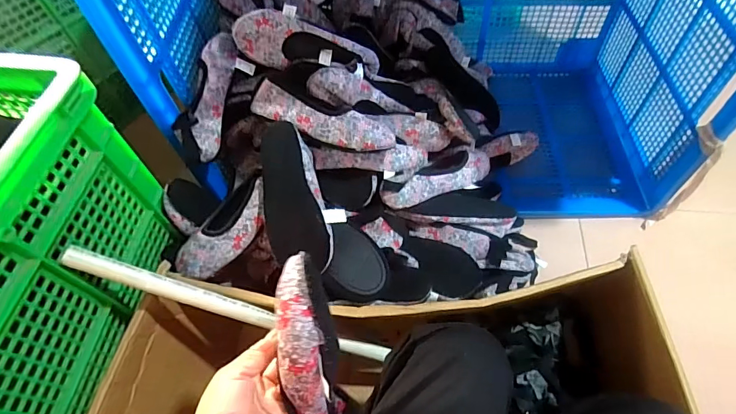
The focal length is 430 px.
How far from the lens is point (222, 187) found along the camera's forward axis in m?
0.936

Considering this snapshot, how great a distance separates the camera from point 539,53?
1216 millimetres

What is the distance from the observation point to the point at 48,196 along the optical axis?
54.4 centimetres

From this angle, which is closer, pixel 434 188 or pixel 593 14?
pixel 434 188

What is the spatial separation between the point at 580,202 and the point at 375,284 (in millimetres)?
613

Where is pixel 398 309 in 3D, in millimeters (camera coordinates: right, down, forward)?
(47, 150, 622)

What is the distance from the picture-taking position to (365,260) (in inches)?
27.57

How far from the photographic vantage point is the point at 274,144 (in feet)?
2.336

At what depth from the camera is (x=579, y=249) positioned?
0.948 m

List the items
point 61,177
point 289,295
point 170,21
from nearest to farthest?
point 289,295
point 61,177
point 170,21

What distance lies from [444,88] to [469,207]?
397 millimetres

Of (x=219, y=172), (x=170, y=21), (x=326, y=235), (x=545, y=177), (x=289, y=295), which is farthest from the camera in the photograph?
(x=545, y=177)

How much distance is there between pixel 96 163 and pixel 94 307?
191 millimetres

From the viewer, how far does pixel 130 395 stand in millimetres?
624

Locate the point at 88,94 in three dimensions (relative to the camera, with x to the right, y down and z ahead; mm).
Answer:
(-337, -138, 574)

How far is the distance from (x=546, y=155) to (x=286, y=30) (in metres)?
0.726

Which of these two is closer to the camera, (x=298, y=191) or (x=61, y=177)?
(x=61, y=177)

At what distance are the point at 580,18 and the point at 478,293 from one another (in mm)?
886

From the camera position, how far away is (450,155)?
2.733 ft

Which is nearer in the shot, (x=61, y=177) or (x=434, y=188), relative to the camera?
(x=61, y=177)

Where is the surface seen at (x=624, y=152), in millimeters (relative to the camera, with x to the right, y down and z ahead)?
(696, -147, 1073)

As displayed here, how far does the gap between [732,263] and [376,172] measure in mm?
1057

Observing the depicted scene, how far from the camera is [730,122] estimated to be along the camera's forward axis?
0.729 metres
